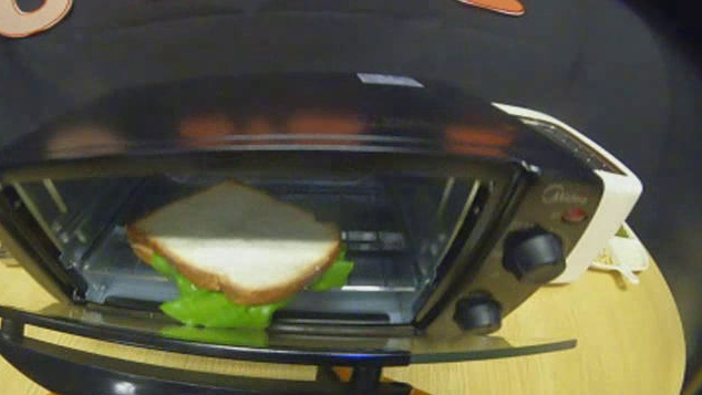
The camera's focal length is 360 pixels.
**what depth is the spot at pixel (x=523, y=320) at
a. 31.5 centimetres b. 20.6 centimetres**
a. 31.5 centimetres

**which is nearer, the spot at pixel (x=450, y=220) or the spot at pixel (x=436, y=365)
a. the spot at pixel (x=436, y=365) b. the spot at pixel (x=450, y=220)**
b. the spot at pixel (x=450, y=220)

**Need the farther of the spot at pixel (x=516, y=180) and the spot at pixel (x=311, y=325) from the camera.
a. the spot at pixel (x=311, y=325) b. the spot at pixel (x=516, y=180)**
a. the spot at pixel (x=311, y=325)

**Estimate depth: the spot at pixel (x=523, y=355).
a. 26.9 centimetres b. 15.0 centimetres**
a. 26.9 centimetres

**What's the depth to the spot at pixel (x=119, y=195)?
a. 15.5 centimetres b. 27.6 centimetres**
b. 27.6 centimetres

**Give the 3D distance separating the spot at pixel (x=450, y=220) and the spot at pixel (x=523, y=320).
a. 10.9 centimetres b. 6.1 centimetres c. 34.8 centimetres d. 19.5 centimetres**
d. 19.5 centimetres

